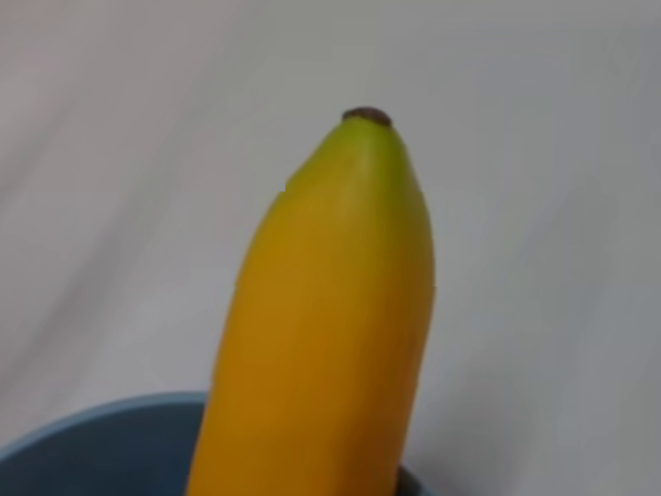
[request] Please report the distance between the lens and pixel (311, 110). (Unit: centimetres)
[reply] 28.5 cm
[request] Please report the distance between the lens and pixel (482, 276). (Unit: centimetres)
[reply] 23.7 cm
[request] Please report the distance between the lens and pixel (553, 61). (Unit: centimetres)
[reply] 26.7 cm
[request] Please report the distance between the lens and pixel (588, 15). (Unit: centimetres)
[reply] 27.2 cm
